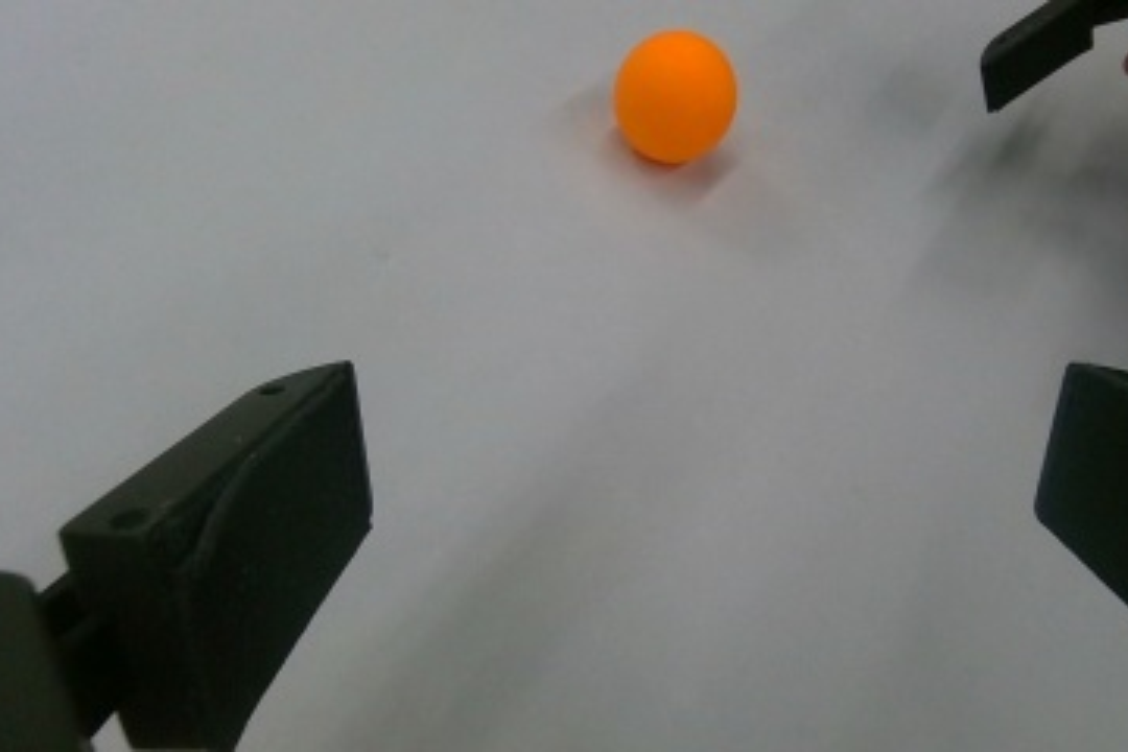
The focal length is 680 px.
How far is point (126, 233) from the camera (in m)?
0.18
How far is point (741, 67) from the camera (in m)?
0.27
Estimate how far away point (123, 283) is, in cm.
17.2
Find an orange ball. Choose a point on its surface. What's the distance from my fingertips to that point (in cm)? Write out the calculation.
Where the fingertips would meet: pixel (691, 415), depth ≈ 11.2 cm
Orange ball: pixel (672, 95), depth ≈ 20.7 cm
Ahead = object depth - fingertip depth = 20.7 - 11.2 = 9.5 cm
Right of the fingertips ≈ 0.3 cm
Down from the fingertips ≈ -9.2 cm
Straight-line distance = √(ahead² + right² + down²) = √(9.5² + 0.3² + (-9.2)²) = 13.2 cm
